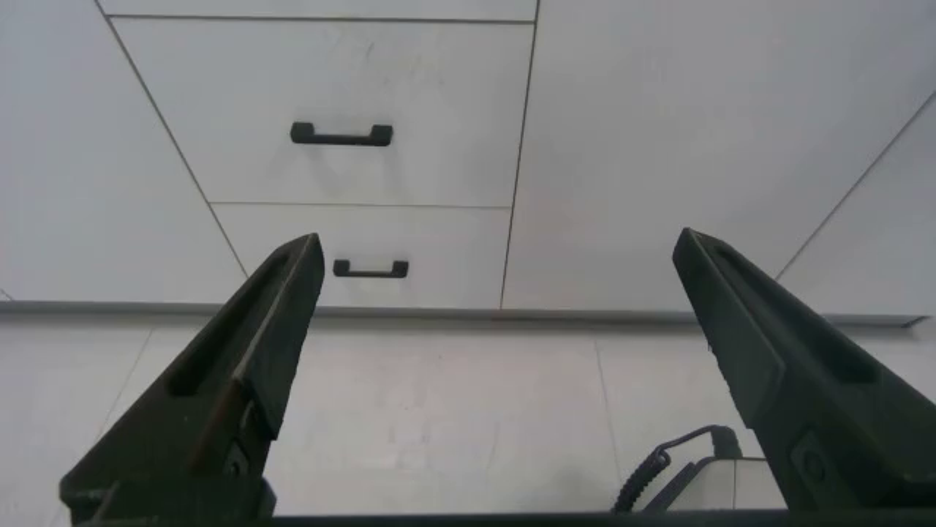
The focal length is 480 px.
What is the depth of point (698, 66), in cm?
44.3
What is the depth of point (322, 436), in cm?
73.1
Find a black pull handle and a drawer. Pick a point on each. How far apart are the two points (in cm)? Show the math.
Black pull handle: at (303, 136), depth ≈ 48.6 cm
Drawer: at (244, 78), depth ≈ 45.7 cm
Difference in the image plane ≈ 6.8 cm
Depth difference = 48.6 - 45.7 = 2.9 cm
Distance = √(difference in the image plane² + depth difference²) = √(6.8² + 2.9²) = 7.4 cm
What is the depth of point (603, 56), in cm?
43.7
